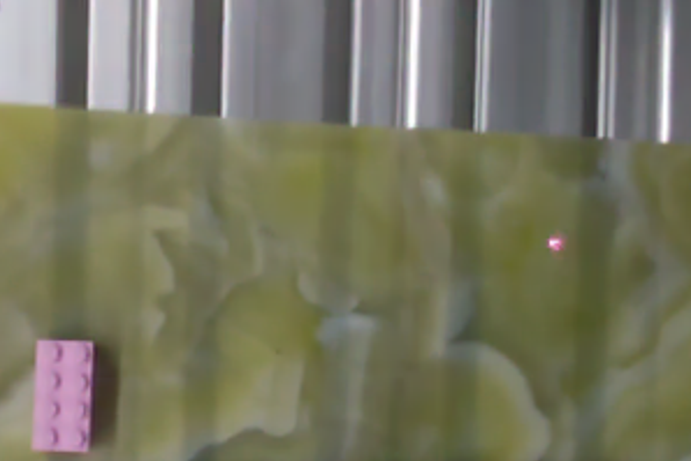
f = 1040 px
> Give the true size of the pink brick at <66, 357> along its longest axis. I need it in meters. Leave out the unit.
0.031
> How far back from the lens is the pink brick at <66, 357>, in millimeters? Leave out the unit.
298
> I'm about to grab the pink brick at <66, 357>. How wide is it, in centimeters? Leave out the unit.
1.6
